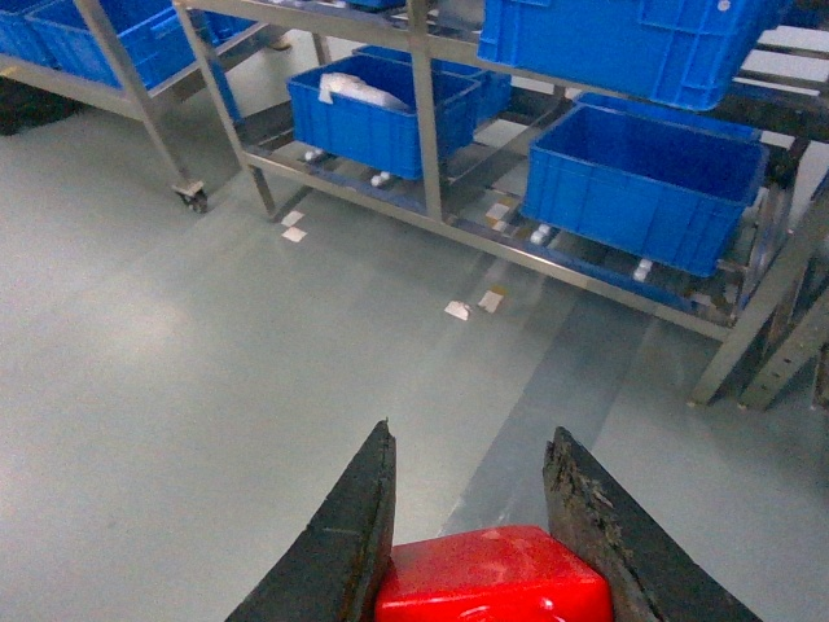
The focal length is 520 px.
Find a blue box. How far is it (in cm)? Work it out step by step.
Pixel: (657, 191)
Edges: (529, 164), (740, 212)
Span in the image = sqrt((740 - 529)**2 + (212 - 164)**2) = 216 px
Physical span ~ 40.7 cm
Depth = focal length * physical span / span in the image = 520 * 40.7 / 216 = 98.0 cm
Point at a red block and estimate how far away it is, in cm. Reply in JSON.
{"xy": [501, 573], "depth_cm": 7.7}
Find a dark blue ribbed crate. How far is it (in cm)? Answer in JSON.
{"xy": [372, 135], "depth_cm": 127.7}
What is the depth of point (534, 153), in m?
1.07
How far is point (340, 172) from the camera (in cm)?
148.5
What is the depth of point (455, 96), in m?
1.28
